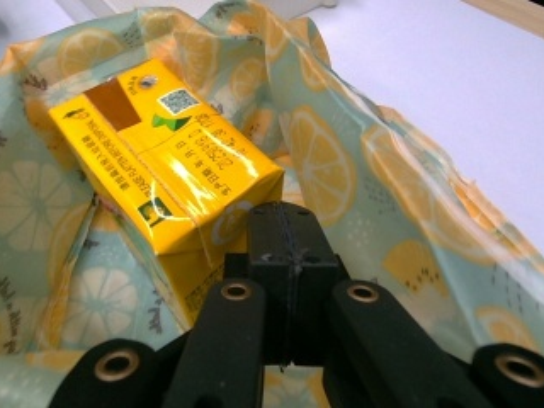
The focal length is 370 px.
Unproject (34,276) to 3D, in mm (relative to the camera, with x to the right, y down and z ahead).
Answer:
(-109, 33, 161)

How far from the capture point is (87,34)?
0.574 feet

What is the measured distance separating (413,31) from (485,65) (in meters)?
0.065

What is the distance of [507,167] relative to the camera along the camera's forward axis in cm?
24.4

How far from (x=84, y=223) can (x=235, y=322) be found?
0.164 meters

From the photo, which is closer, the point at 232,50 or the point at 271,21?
the point at 271,21

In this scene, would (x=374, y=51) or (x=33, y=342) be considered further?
(x=374, y=51)

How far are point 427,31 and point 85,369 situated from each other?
1.188 ft

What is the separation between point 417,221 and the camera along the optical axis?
110 mm

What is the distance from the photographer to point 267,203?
0.115 m

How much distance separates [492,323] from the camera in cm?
10.1

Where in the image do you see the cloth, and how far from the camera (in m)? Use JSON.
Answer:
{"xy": [356, 170], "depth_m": 0.134}

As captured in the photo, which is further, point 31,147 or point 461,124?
point 461,124

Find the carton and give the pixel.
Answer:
[165,174]

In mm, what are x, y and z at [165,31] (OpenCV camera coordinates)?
(-54, -88, 183)

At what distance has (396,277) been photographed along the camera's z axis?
0.422 ft

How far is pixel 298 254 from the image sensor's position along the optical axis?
0.081 meters

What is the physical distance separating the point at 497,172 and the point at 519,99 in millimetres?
79

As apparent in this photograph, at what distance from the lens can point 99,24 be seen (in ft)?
0.578
